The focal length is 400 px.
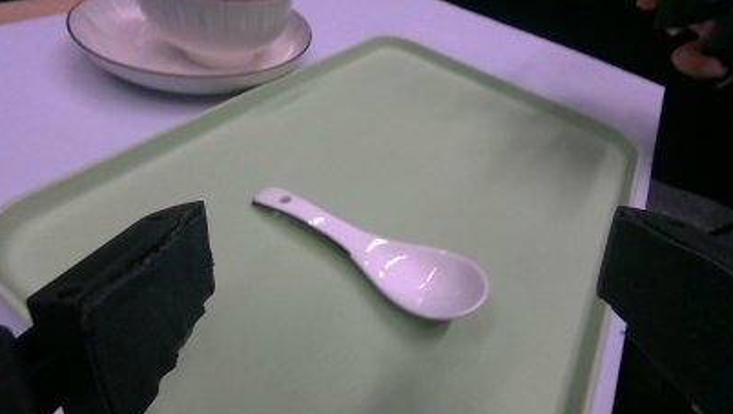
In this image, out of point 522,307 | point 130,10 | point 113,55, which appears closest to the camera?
point 522,307

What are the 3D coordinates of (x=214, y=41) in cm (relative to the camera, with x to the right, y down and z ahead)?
(-10.6, -11.6, 27.4)

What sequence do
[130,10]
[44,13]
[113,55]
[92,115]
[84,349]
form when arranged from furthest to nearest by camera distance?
[44,13] → [130,10] → [113,55] → [92,115] → [84,349]

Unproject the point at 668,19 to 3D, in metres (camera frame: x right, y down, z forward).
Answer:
(0.179, -0.111, 0.231)

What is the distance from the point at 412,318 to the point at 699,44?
12.40 inches

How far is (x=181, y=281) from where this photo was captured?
0.257 ft

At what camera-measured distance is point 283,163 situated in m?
0.255

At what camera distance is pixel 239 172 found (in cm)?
24.1

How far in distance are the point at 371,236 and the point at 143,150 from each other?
0.469 feet

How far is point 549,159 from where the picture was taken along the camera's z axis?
0.312 metres

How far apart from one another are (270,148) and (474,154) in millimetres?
151

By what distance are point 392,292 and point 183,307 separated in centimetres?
12.0

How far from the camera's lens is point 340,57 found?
1.170 ft

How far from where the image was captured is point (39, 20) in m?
0.338

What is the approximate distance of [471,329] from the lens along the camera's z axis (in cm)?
19.1

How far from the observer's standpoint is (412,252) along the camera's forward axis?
0.202 metres

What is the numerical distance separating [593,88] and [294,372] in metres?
0.438

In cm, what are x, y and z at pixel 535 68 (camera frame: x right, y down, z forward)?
(19.1, -15.7, 44.4)

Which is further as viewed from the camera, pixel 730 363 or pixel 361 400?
pixel 361 400

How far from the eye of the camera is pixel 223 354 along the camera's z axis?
16.2cm

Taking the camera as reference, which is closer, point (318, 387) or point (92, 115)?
point (318, 387)

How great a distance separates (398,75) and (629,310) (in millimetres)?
325

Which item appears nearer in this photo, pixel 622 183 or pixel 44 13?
pixel 622 183
